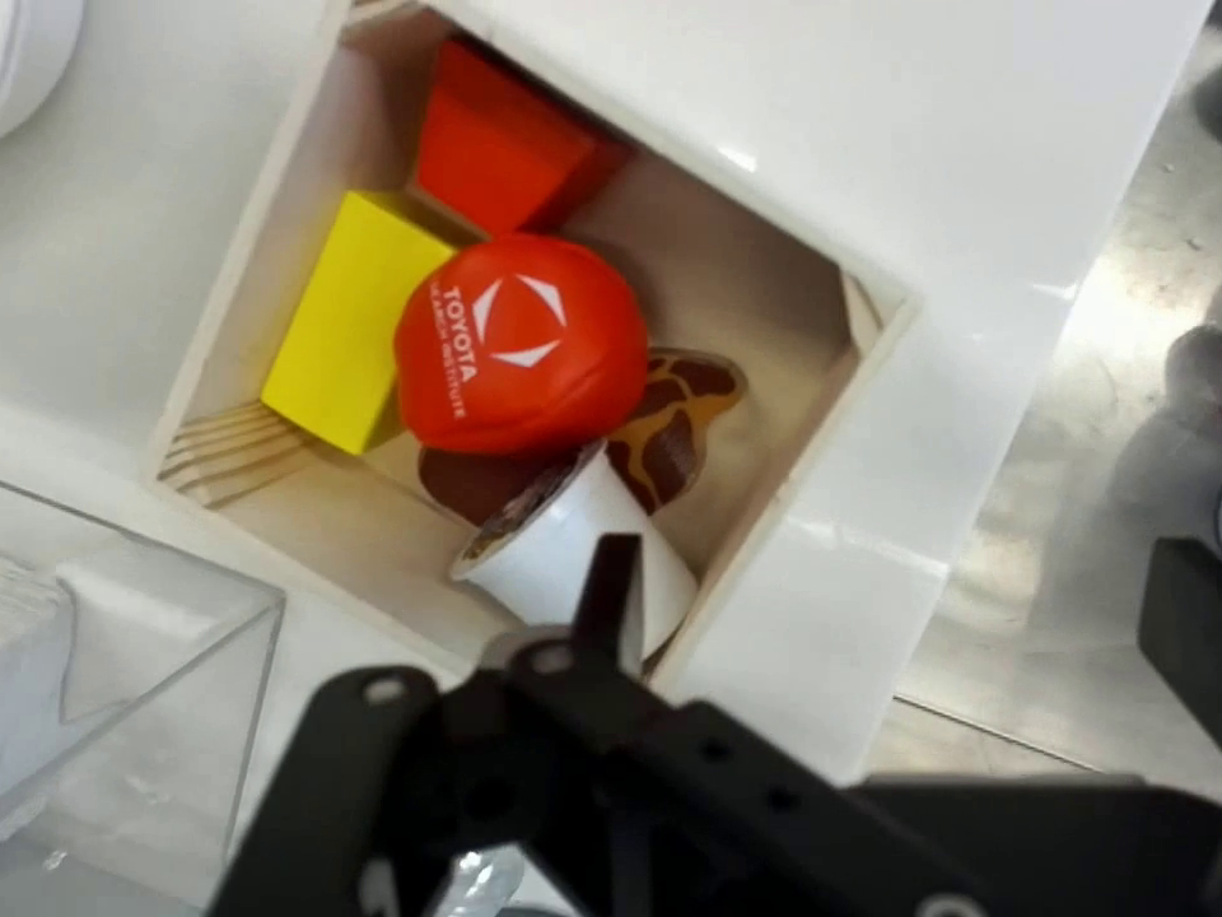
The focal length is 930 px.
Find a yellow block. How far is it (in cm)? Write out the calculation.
Location: (353, 320)
Opposite edges: (316, 436), (408, 221)
Size in the image = √((408 − 316)² + (436 − 221)²) = 234 px
Actual size ≈ 6.5 cm
Depth = focal length × actual size ÷ size in the image = 930 × 6.5 ÷ 234 = 25.8 cm
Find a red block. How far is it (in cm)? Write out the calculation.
Location: (512, 140)
Opposite edges: (427, 107), (576, 206)
Size in the image = √((576 − 427)² + (206 − 107)²) = 179 px
Actual size ≈ 4.4 cm
Depth = focal length × actual size ÷ size in the image = 930 × 4.4 ÷ 179 = 22.9 cm
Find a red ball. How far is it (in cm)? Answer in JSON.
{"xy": [516, 343], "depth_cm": 21.9}
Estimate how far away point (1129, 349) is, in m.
0.406
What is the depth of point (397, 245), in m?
0.238
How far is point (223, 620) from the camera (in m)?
0.280
